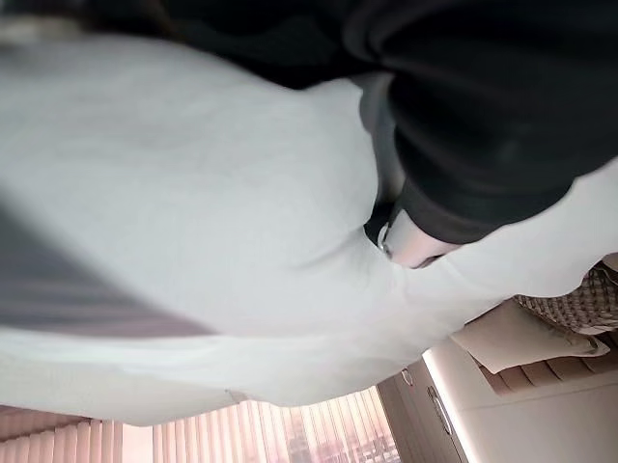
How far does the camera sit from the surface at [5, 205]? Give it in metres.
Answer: 0.09
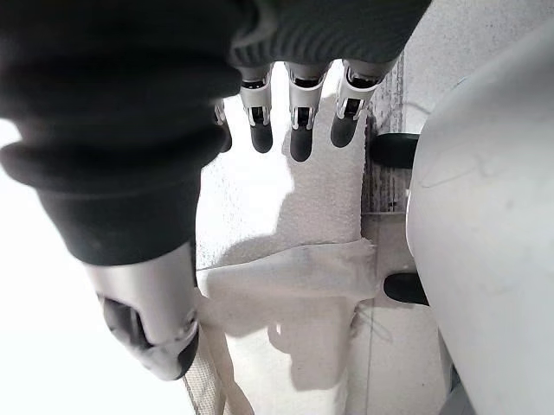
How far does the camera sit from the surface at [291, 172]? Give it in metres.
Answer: 0.39
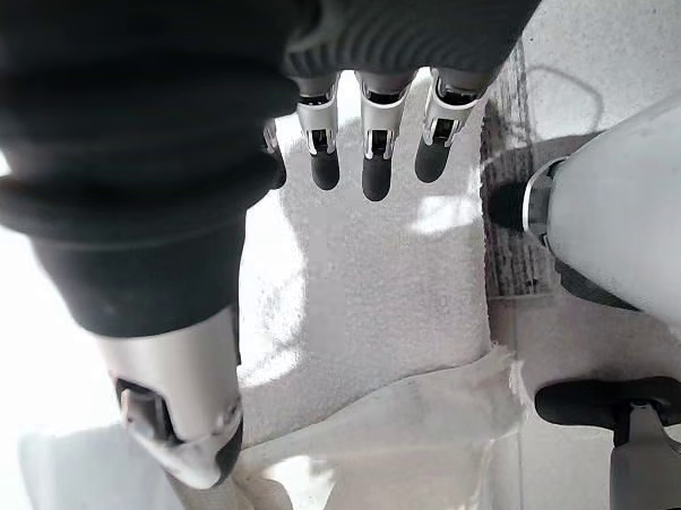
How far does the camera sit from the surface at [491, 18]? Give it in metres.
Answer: 0.07
